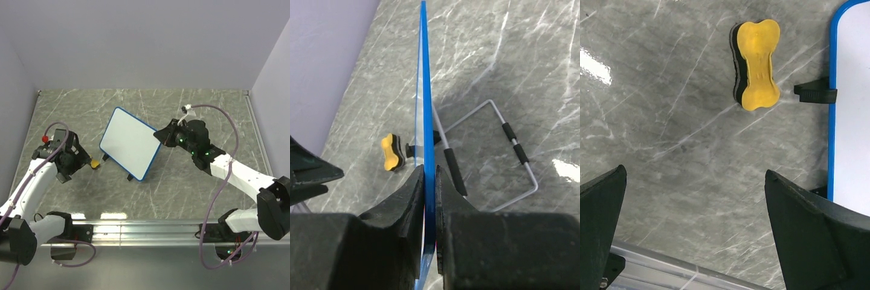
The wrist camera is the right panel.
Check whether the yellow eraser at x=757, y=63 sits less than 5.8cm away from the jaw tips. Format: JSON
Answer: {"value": false}
